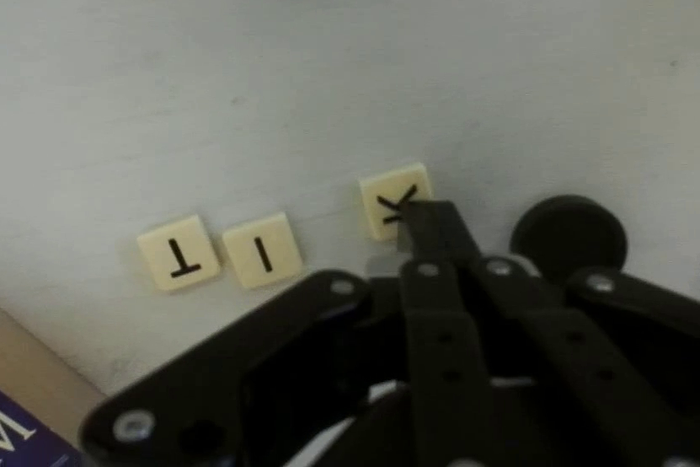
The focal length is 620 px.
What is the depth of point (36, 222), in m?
0.172
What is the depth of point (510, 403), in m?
0.091
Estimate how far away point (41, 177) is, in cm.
16.8
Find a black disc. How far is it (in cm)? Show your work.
Location: (569, 235)
Edge pixels: (511, 251), (621, 224)
Apparent span = √((621 - 511)² + (251 - 224)²) = 113 px
True span ≈ 3.1 cm
Distance from the camera = focal length × true span / apparent span = 620 × 3.1 / 113 = 17.0 cm
